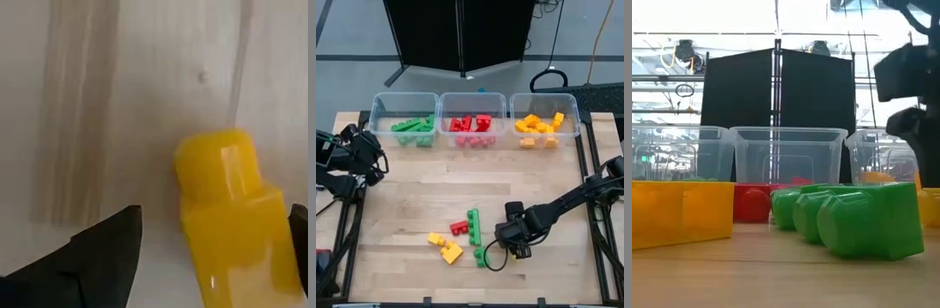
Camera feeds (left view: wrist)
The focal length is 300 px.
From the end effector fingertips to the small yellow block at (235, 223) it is 0.9 inches.
